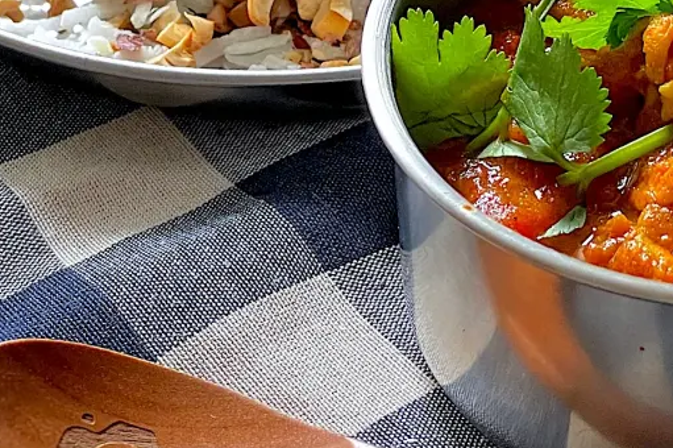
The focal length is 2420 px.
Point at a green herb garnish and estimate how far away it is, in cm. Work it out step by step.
Position in the image: (564, 111)
Endpoints: (515, 53), (613, 168)
Span in pixels = √((613 - 515)² + (168 - 53)²) = 151 px
True span ≈ 2.5 cm
Depth = focal length · true span / span in pixels = 2420 · 2.5 / 151 = 40.1 cm
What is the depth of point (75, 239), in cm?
44.4
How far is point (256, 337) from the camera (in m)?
0.426
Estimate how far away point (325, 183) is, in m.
0.460
